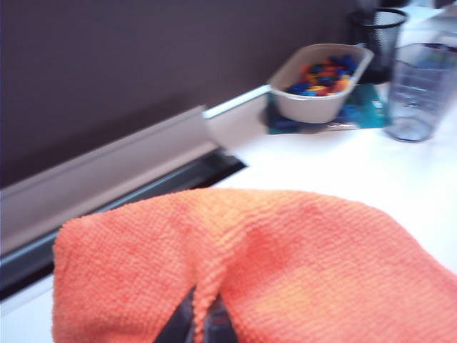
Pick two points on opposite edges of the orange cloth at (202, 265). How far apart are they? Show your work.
True size ≈ 12.5 cm
Edge pixels: (56, 265), (440, 265)
Size in the image = 440 - 56 = 384 px
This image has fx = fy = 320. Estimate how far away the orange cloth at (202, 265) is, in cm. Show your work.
Distance from the camera = focal length × true size / size in the image = 320 × 12.5 / 384 = 10.4 cm
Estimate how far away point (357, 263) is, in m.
0.105
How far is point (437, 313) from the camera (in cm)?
9.8
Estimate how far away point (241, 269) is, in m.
0.100
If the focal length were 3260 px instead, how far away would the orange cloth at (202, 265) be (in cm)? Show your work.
Distance from the camera = focal length × true size / size in the image = 3260 × 12.5 / 384 = 106.1 cm
